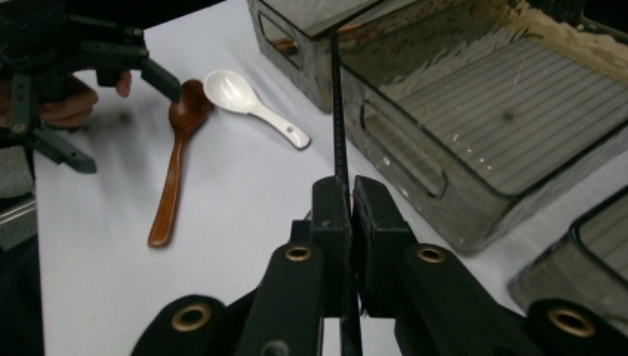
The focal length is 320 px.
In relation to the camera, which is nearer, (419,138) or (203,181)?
(419,138)

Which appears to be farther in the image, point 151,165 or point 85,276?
point 151,165

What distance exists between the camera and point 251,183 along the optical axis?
271 mm

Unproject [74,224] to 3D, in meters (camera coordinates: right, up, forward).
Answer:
(-0.200, -0.039, 0.267)

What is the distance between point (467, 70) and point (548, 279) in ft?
0.770

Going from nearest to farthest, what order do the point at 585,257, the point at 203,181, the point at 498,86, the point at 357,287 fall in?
the point at 357,287
the point at 585,257
the point at 203,181
the point at 498,86

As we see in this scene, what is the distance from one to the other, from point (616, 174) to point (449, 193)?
15.2cm

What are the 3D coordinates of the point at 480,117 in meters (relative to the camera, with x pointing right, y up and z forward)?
(0.149, 0.053, 0.286)

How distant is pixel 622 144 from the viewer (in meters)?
0.213

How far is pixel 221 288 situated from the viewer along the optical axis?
8.67 inches

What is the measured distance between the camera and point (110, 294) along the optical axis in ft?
0.744

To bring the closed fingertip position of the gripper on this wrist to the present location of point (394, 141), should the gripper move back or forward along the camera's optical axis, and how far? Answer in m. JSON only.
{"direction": "forward", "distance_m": 0.105}

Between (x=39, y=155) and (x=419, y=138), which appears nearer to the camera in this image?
(x=419, y=138)

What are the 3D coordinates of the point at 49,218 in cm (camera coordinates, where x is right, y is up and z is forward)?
(-22.7, -3.5, 27.4)

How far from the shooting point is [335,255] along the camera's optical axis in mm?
74

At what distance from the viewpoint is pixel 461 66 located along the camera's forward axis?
1.074 ft

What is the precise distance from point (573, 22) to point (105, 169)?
473 mm

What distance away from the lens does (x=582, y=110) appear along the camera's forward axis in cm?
27.7

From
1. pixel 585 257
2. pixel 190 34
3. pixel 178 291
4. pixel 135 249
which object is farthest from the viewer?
pixel 190 34

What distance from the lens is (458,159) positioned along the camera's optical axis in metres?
0.168

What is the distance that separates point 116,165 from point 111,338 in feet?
0.525

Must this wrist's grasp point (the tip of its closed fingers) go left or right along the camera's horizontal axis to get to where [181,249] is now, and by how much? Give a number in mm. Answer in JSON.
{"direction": "left", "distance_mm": 108}

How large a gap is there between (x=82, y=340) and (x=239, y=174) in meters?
0.157

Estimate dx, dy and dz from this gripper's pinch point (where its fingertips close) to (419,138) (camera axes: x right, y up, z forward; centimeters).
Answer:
(5.4, 3.0, 7.7)

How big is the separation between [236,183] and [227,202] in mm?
19

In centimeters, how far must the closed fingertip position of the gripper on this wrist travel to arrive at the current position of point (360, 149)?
16.4

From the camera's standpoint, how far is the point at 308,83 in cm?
30.1
